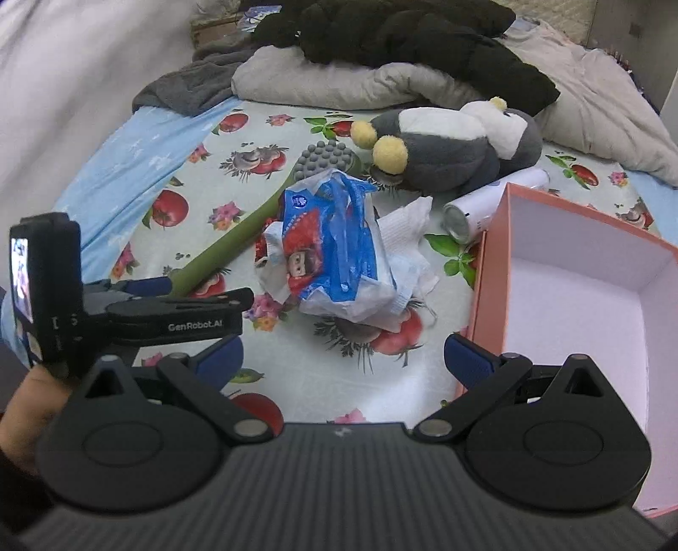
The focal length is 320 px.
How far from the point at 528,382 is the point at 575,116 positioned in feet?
2.29

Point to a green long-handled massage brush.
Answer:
(237,241)

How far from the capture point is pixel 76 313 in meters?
0.12

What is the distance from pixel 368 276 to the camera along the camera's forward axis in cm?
28.5

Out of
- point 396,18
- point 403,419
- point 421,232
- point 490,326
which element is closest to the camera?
point 490,326

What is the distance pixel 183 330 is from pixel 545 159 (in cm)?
65.8

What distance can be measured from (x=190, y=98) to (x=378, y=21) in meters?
0.50

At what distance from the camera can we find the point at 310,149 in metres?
0.47

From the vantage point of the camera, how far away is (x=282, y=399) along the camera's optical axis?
0.31 metres

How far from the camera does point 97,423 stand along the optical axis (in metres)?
0.04

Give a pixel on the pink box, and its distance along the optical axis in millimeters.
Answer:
[584, 271], 363 millimeters

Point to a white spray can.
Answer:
[487, 203]

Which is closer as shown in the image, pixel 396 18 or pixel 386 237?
pixel 386 237

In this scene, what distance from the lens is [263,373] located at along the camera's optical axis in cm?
33.1

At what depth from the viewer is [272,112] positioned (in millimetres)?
616

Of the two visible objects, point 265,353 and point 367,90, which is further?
point 367,90

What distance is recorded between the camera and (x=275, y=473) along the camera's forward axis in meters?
0.04

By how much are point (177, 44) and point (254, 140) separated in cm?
144.5

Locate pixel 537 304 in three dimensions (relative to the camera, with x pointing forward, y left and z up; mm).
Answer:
(355, -253, -56)

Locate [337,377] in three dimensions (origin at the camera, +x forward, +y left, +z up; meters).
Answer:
(0.327, 0.008, -0.126)
